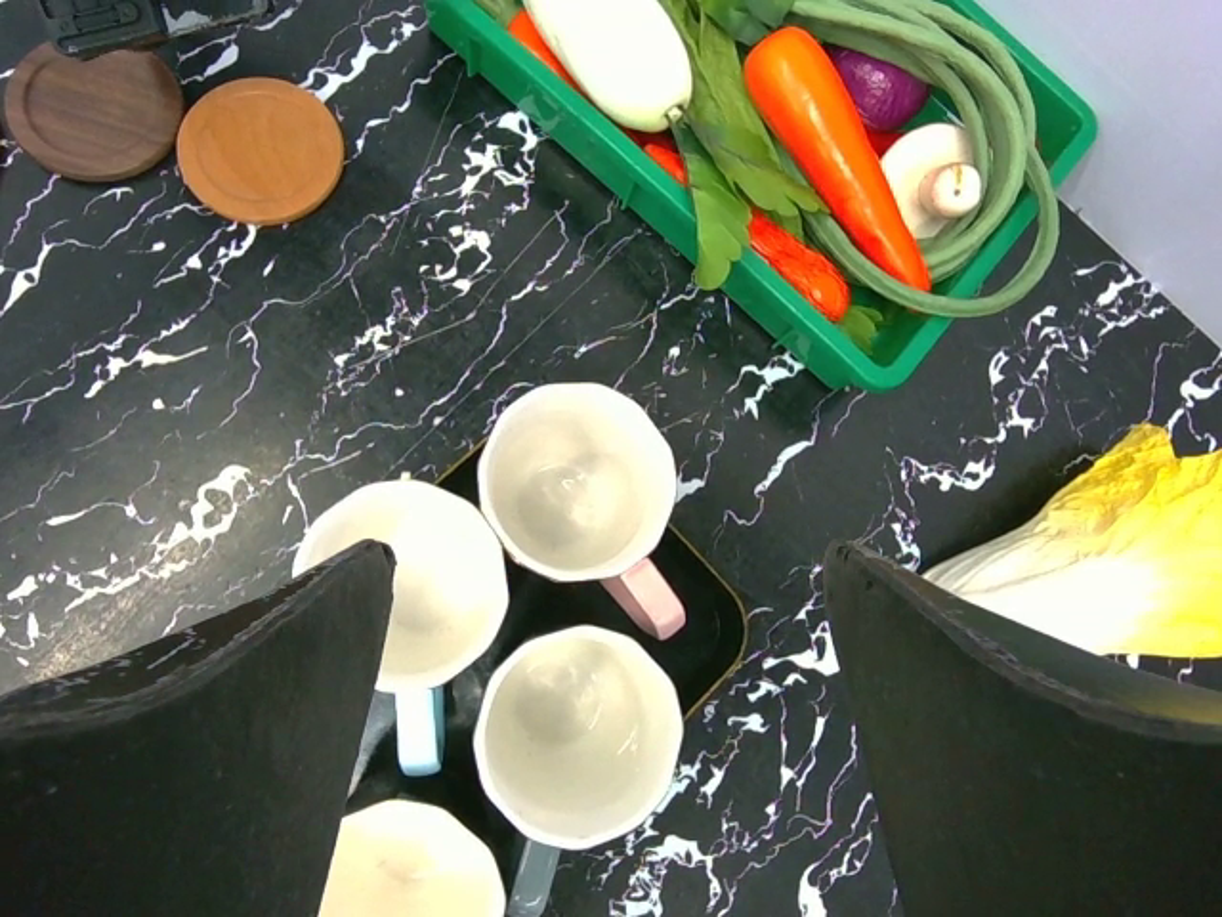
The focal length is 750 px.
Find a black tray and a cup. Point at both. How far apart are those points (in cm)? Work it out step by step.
Black tray: pixel (701, 654), depth ≈ 41.7 cm
Cup: pixel (579, 488), depth ≈ 35.3 cm
Gap across the image ≈ 11.5 cm
Depth gap = 41.7 − 35.3 = 6.4 cm
Total distance = √(gap across the image² + depth gap²) = √(11.5² + 6.4²) = 13.2 cm
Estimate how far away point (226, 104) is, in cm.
42.6
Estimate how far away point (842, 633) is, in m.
0.14
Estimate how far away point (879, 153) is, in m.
0.47
